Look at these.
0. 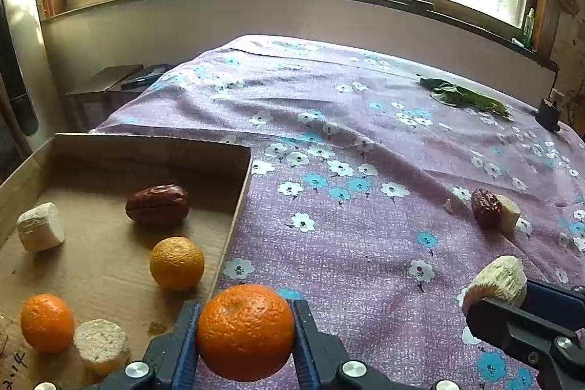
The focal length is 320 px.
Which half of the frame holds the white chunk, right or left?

Left.

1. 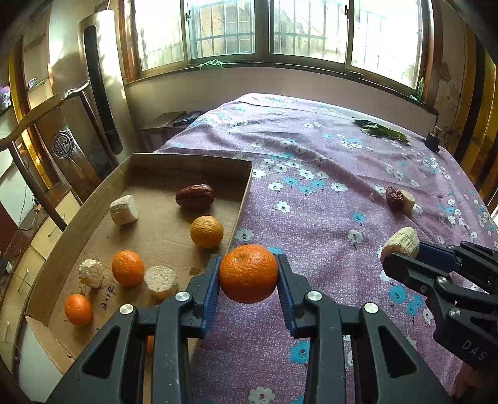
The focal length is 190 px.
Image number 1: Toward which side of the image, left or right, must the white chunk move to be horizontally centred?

Right.

